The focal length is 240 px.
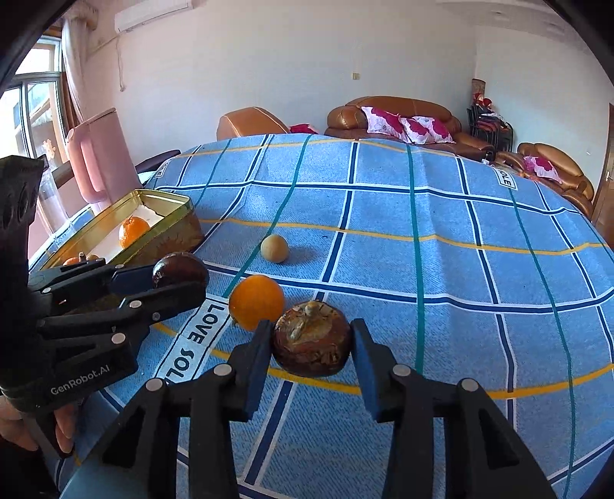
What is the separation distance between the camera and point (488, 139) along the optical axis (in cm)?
234.1

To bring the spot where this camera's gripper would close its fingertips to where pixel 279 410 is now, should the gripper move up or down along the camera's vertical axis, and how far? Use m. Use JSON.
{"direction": "down", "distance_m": 0.049}

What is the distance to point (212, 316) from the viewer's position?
6.84 inches

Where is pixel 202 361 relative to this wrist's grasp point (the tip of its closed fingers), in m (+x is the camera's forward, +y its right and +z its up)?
(0.014, -0.076, -0.031)

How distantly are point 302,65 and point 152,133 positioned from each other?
1.702 metres

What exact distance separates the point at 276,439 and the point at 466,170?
0.360m

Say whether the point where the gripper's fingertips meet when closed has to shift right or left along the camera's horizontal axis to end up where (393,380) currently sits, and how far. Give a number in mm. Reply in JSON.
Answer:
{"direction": "right", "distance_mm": 28}

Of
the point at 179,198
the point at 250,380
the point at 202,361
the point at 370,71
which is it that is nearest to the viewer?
the point at 250,380

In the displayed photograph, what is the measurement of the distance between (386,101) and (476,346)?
293.4 centimetres

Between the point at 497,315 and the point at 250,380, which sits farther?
the point at 497,315

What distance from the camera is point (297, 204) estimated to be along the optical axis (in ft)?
0.923

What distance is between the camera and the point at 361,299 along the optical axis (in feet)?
0.578

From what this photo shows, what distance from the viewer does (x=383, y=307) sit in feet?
0.552

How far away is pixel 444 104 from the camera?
8.274 ft

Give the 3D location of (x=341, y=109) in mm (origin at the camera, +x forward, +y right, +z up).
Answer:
(2137, 344, 1674)

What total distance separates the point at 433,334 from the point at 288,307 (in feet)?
0.358

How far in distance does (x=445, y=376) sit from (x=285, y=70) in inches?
106.45

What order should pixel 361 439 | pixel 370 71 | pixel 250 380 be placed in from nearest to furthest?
pixel 250 380, pixel 361 439, pixel 370 71

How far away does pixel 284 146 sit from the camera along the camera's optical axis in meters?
0.334

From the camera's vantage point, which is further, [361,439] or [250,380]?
[361,439]

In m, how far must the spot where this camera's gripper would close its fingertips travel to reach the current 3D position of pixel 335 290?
0.060

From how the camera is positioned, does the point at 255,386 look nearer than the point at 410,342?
Yes

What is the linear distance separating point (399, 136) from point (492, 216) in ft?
7.110

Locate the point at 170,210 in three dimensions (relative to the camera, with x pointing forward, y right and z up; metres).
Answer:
(0.282, -0.193, 0.075)

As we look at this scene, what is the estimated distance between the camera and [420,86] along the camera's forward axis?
2.281 metres

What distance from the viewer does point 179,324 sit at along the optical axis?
6.57 inches

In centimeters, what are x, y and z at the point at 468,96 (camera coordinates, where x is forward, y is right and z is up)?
(249.5, 267.0, 281.6)
